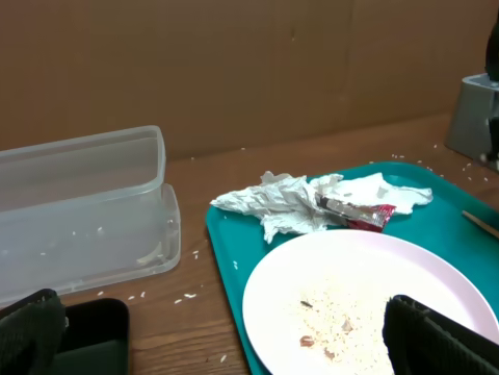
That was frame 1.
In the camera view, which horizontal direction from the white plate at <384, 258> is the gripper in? left
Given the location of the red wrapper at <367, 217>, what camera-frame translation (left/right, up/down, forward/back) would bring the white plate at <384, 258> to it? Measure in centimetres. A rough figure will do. 1 cm to the left, 4 cm up, 2 cm forward
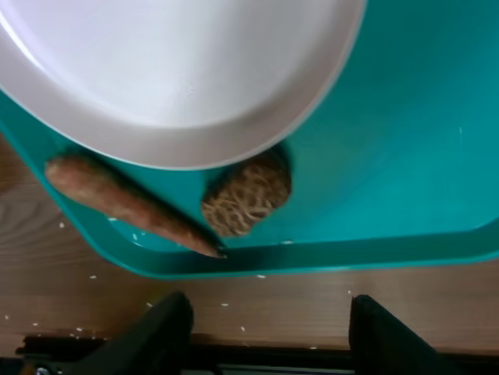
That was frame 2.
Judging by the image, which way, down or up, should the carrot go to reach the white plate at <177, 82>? up
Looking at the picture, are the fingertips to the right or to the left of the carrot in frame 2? right
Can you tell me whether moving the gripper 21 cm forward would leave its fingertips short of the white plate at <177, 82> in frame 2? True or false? false
